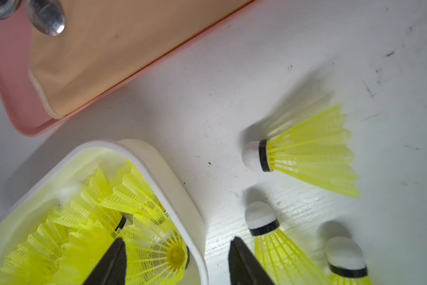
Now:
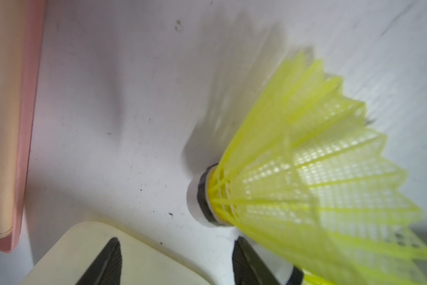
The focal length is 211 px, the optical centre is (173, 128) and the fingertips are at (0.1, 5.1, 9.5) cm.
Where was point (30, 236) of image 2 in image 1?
[57, 131]
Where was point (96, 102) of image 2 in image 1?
[217, 73]
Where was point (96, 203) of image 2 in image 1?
[157, 133]
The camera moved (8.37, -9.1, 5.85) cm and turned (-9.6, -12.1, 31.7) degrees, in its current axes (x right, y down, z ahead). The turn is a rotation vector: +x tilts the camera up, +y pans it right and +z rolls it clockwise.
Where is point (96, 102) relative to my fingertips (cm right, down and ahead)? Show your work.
Same point in image 1: (217, 73)
Lens distortion: small
With the camera's turn undone = (217, 73) rotated by (9.6, 12.1, -31.7) degrees = (217, 0)
Disparity in x = 217 - 96 = 121 px
Pixels from centre = 217 - 173 = 44 px
Depth = (focal length * move right - pixels from centre * move ahead) / disparity = (211 * 8.37 - 44 * 5.85) / 121 = (1766.07 - 257.4) / 121 = 1508.67 / 121 = 12.5 cm
Right of the camera ~ -4.5 cm
Down from the camera ~ -1.4 cm
From the fingertips = (right, down, depth) - fingertips = (-4.5, -1.4, 12.5) - (0.1, 5.1, 9.5) = (-4.6, -6.5, 3.0) cm
Between the fingers? no
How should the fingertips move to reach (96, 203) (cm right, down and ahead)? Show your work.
Same point in image 1: (157, 133)
Lens distortion: small
With the camera's turn undone = (157, 133) rotated by (9.6, 12.1, -31.7) degrees = (195, 95)
Disparity in y = 95 - 203 = -108 px
Pixels from centre = 95 - 128 = -33 px
Depth = (focal length * move down - pixels from centre * move ahead) / disparity = (211 * (-9.1) - (-33) * 5.85) / (-108) = (-1920.1 - (-193.05)) / (-108) = -1727.05 / (-108) = 16.0 cm
Right of the camera ~ -5.8 cm
Down from the camera ~ 5.3 cm
From the fingertips = (right, down, depth) - fingertips = (-5.8, 5.3, 16.0) - (0.1, 5.1, 9.5) = (-5.9, 0.2, 6.5) cm
Between the fingers? no
